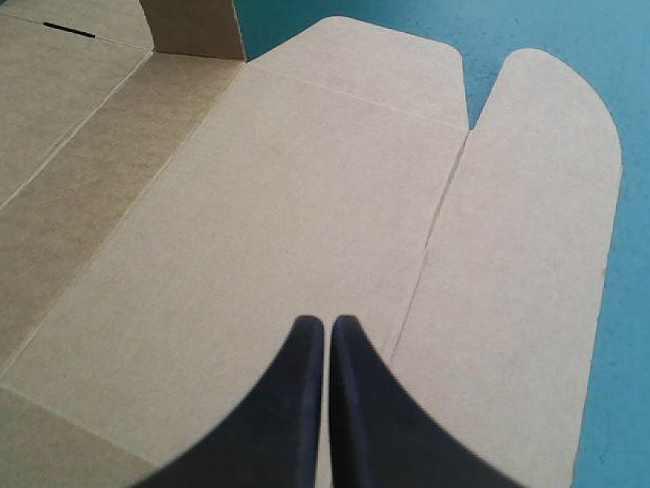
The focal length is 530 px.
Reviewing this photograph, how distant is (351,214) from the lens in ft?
1.135

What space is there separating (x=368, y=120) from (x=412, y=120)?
0.033 metres

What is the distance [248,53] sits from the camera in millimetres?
439

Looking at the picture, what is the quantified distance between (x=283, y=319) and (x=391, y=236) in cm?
8.7

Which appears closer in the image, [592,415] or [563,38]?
[592,415]

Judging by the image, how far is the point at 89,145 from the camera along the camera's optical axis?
1.254 feet

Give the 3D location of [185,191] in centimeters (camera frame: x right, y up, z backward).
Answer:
(-9.5, 3.6, -35.8)

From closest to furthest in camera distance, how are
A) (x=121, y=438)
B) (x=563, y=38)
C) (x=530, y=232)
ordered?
(x=121, y=438) < (x=530, y=232) < (x=563, y=38)

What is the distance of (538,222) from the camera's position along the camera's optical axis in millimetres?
337

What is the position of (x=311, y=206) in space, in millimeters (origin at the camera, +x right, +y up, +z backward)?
(-9, 25, -349)

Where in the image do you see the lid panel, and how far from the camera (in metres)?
[258, 229], 0.340 metres

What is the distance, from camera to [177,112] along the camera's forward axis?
400 mm

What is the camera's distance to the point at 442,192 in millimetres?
353

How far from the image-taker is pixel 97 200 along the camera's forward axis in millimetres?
355

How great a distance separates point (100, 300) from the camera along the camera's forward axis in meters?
0.314

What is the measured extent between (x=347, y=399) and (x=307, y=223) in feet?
0.850

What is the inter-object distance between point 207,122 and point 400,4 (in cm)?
21.6

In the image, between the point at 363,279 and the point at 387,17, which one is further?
the point at 387,17
